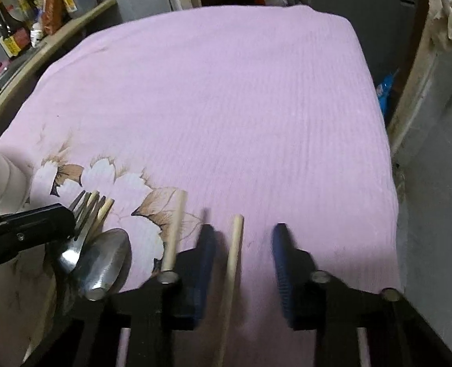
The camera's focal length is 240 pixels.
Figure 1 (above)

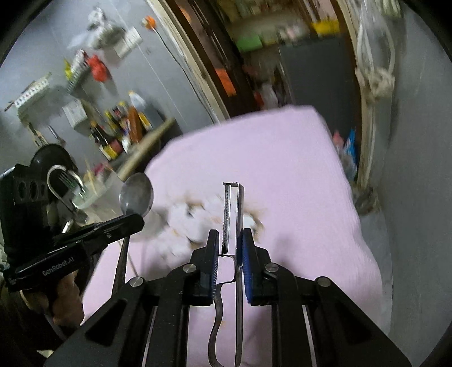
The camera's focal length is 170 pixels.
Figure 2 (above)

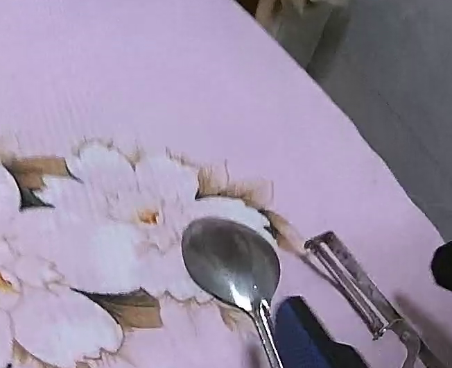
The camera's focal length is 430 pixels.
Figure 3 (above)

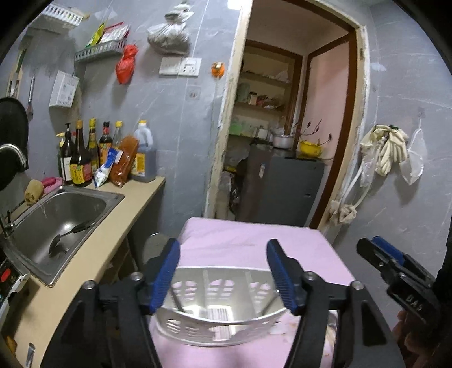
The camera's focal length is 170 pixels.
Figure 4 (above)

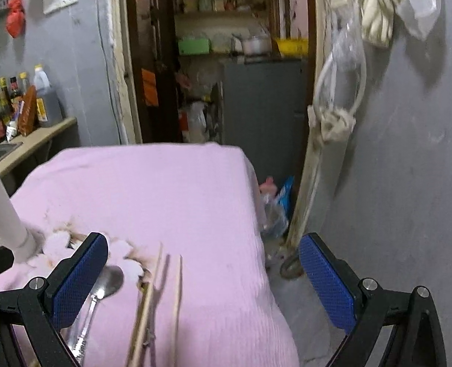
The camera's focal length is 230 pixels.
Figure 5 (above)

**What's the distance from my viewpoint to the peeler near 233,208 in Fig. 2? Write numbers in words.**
one hundred sixteen millimetres

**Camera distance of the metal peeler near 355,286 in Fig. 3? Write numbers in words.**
one hundred eighty-six millimetres

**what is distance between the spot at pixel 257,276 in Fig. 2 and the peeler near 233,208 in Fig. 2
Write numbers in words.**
fifty-two millimetres

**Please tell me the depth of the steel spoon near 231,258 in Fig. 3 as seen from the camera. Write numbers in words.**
one hundred eighty-two millimetres

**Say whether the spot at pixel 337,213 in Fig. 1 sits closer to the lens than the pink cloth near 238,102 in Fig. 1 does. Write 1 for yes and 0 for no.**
1

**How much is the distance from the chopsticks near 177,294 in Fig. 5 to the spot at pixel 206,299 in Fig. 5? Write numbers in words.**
thirty millimetres

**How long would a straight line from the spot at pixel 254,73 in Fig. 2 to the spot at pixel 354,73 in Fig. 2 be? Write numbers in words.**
one thousand two hundred fifteen millimetres

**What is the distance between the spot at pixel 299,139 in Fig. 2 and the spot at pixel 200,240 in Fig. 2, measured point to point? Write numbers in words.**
two hundred forty-nine millimetres

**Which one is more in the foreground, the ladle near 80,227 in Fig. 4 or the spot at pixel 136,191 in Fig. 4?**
the ladle near 80,227 in Fig. 4

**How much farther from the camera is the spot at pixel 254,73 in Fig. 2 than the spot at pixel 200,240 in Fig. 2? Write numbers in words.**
one thousand two hundred twenty-six millimetres

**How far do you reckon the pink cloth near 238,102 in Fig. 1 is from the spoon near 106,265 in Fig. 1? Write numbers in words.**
one hundred forty-seven millimetres

